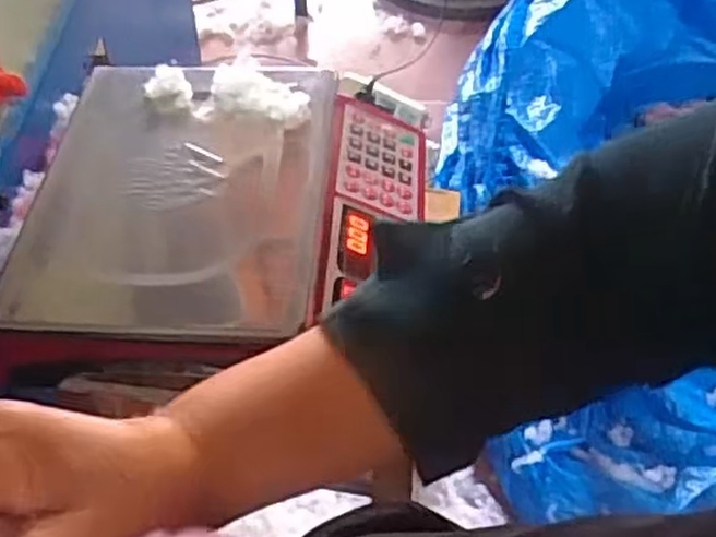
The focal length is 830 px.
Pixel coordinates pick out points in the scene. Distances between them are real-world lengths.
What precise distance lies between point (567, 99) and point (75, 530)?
1.178 metres

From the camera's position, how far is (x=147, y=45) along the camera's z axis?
1583 mm

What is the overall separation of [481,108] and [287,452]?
1027mm

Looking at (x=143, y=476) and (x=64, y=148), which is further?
(x=64, y=148)

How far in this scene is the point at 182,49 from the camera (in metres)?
1.634

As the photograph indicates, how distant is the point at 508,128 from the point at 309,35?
62.1 centimetres

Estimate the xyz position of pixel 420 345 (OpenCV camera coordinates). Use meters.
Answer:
(0.024, 0.030, 0.323)

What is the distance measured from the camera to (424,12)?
176.2 centimetres

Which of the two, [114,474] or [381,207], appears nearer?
[114,474]

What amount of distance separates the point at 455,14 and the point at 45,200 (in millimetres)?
1303

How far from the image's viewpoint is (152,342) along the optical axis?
22.25 inches

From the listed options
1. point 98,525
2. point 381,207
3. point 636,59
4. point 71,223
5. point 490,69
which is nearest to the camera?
point 98,525

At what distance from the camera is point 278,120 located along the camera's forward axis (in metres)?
0.696

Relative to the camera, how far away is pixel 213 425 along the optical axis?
30.3 cm

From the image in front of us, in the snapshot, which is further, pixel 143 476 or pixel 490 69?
pixel 490 69

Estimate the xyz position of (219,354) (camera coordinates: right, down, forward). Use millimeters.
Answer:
(-97, 60, 575)

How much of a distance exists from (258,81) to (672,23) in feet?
3.663

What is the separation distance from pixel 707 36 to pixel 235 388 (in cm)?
153.4

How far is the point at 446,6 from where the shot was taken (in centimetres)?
176.2

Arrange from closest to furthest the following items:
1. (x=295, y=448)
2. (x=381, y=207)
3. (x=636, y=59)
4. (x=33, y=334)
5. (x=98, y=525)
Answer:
(x=98, y=525), (x=295, y=448), (x=33, y=334), (x=381, y=207), (x=636, y=59)

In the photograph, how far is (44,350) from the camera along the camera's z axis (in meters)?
0.578

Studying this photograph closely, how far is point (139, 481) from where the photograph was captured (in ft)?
0.887

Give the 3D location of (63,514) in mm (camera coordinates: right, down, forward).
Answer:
(-91, 76, 255)
